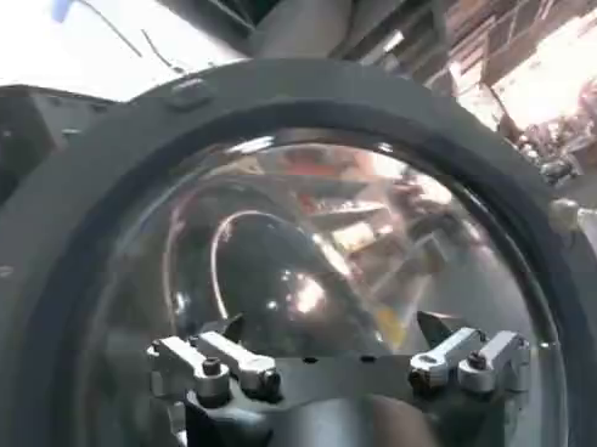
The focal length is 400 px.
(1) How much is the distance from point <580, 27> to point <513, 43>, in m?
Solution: around 1.09m
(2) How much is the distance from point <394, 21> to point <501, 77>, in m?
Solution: around 2.62m
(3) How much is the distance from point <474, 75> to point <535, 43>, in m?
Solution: around 1.19m
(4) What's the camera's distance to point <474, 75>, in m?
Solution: around 8.12m
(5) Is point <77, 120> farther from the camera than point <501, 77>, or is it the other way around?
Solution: point <501, 77>
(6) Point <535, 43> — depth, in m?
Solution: around 7.30m
